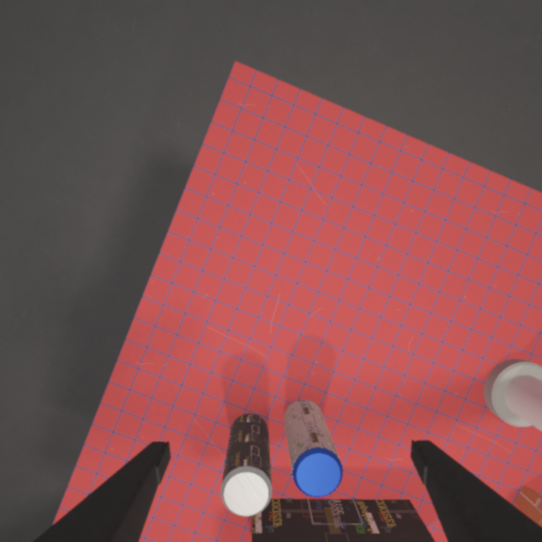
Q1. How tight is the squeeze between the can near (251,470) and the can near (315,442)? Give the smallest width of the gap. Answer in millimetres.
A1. 23 millimetres.

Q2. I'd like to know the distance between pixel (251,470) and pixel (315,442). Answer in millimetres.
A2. 72 millimetres.

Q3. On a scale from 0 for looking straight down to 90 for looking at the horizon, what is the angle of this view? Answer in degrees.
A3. 3°.

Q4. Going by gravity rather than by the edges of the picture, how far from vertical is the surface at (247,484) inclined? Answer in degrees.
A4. 90°.

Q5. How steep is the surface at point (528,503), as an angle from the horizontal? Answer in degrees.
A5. 90°.

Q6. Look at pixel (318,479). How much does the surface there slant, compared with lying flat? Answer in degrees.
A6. 0°.

